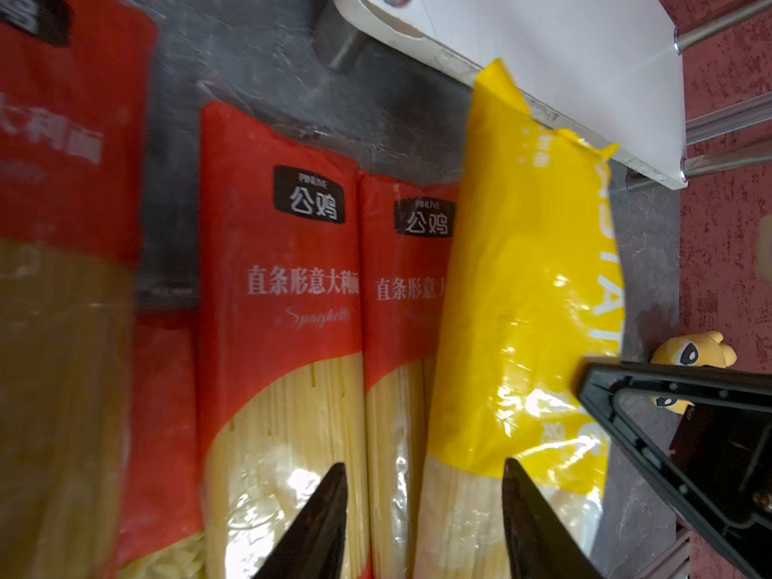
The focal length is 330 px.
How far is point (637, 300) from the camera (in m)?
0.493
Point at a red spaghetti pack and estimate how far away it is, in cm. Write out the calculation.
Pixel: (280, 403)
Edges: (199, 346), (361, 341)
Size in the image = sqrt((361 - 199)^2 + (346 - 341)^2) = 162 px
True size ≈ 7.3 cm
Depth = focal length * true size / size in the image = 330 * 7.3 / 162 = 14.9 cm
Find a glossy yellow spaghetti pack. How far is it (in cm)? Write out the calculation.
Pixel: (534, 296)
Edges: (442, 320), (621, 341)
Size in the image = sqrt((621 - 442)^2 + (341 - 320)^2) = 180 px
True size ≈ 8.6 cm
Depth = focal length * true size / size in the image = 330 * 8.6 / 180 = 15.8 cm
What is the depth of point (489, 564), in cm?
15.0
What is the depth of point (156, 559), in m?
0.117
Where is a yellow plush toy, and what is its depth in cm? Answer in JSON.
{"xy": [687, 350], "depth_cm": 44.8}
